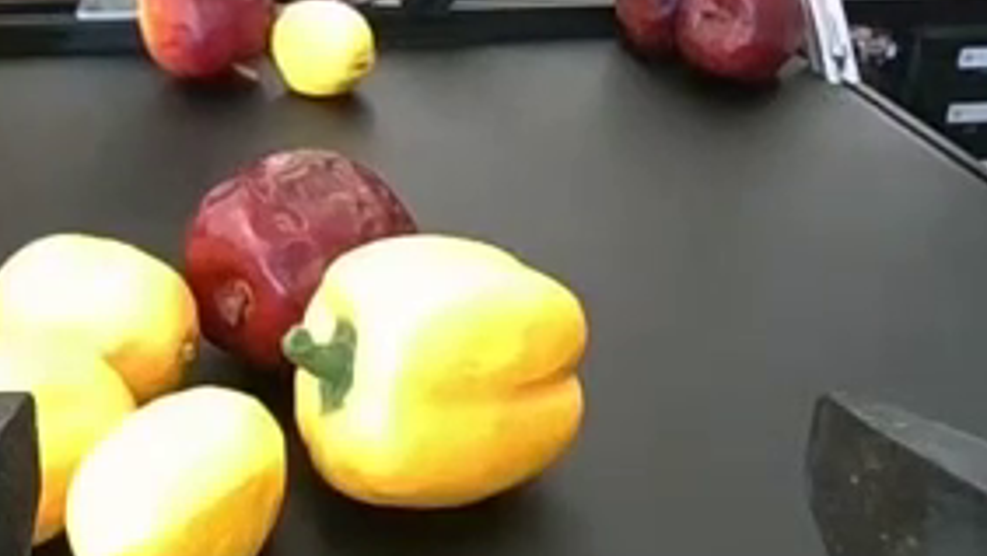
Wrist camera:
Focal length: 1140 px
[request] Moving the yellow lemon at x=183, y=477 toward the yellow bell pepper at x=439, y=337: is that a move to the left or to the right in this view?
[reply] right
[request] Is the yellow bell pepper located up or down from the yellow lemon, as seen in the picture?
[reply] up
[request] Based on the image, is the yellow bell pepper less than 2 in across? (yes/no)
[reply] no
